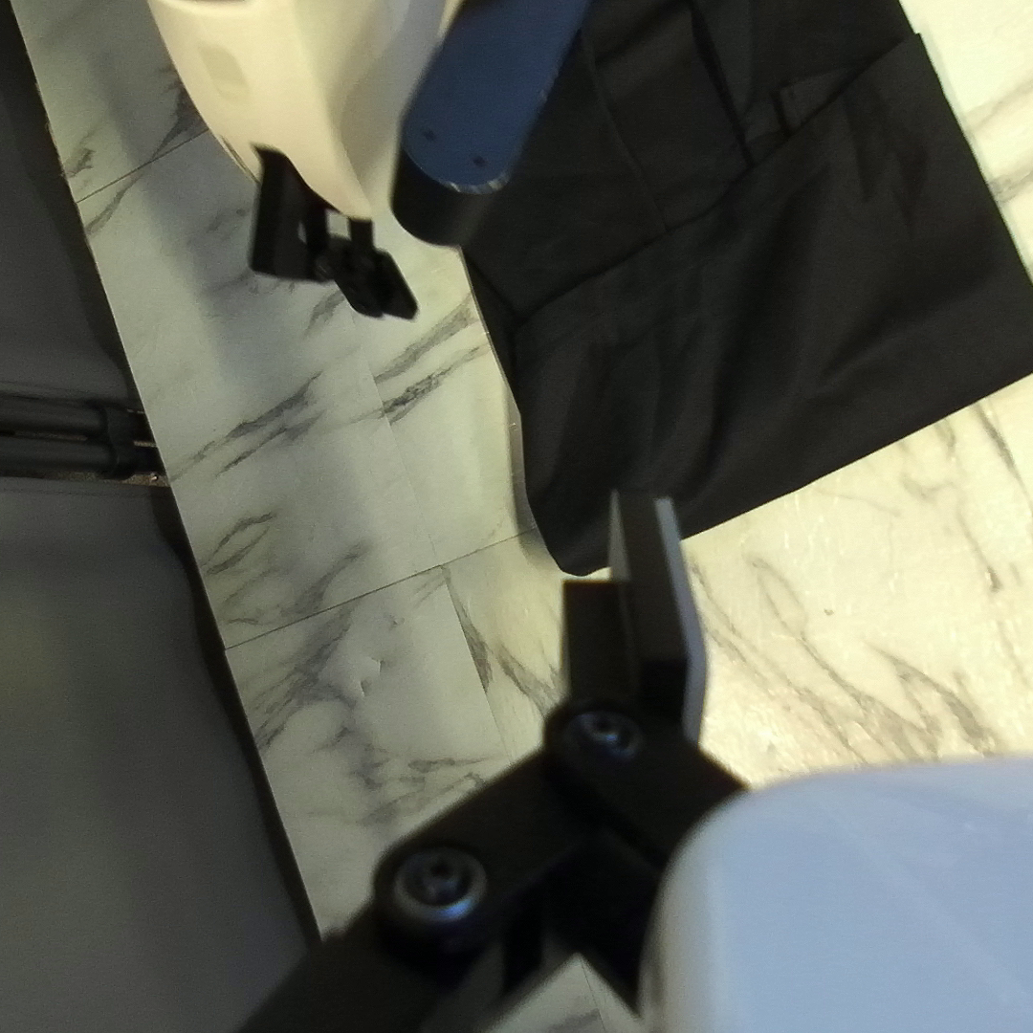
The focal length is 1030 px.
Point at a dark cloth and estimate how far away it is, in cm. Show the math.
Location: (754, 285)
Endpoints: (492, 338), (957, 124)
Span in the image = √((957 - 492)² + (338 - 124)²) = 512 px
Physical span ≈ 25.9 cm
Distance from the camera = focal length · physical span / span in the image = 1030 · 25.9 / 512 = 52.1 cm
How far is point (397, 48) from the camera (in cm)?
34.2
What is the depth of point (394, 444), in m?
0.61
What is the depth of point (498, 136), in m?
0.28
